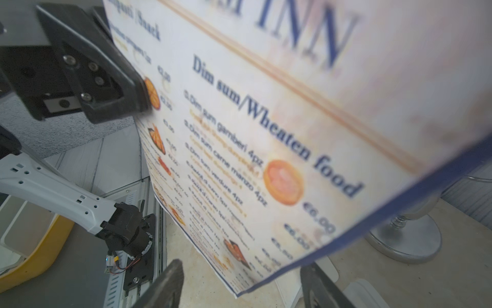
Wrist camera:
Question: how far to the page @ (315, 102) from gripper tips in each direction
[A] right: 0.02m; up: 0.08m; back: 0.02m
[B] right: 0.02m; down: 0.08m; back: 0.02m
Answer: [A] right: 0.02m; up: 0.08m; back: 0.02m

